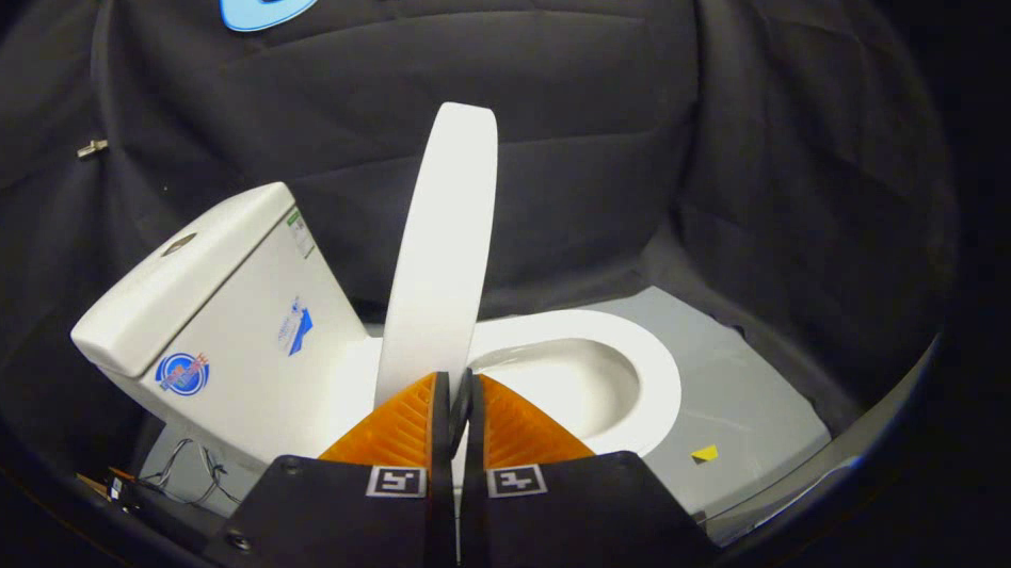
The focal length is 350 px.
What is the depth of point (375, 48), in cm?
64.2
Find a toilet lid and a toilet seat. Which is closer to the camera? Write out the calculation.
Toilet lid: pixel (442, 263), depth ~ 14.1 cm
Toilet seat: pixel (637, 360), depth ~ 39.7 cm
Compare the depths: 14.1 < 39.7
Closer: toilet lid
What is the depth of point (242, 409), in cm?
23.6
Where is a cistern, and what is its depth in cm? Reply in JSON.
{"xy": [219, 317], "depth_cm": 24.9}
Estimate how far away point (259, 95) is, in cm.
64.0
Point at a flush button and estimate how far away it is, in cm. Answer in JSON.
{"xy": [178, 244], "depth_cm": 28.1}
